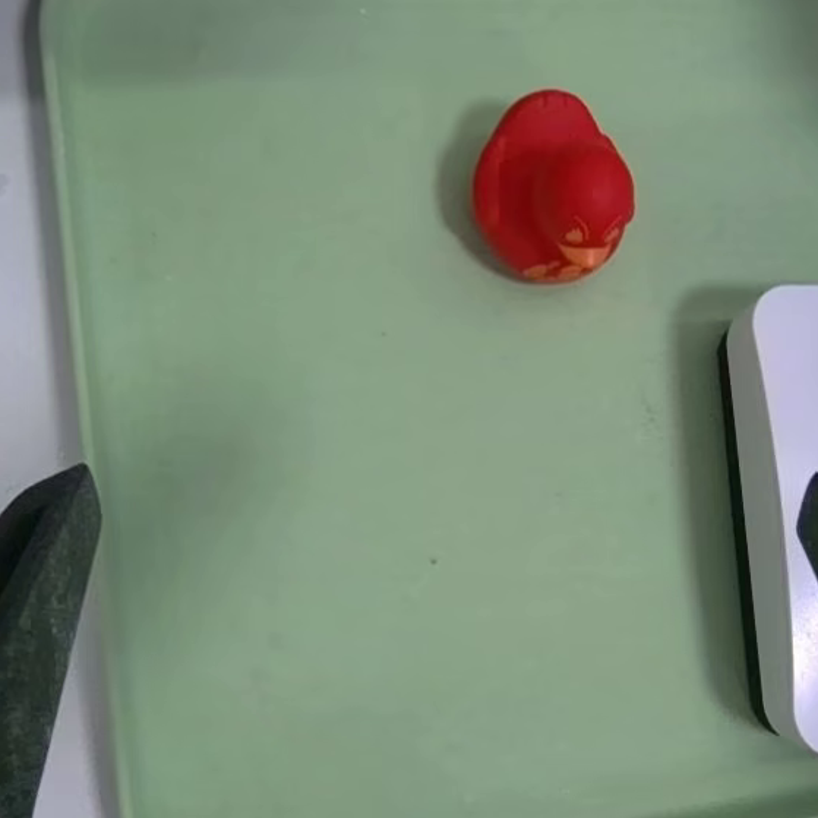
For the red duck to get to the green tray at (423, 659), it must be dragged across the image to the left.
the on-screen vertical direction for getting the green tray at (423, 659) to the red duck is up
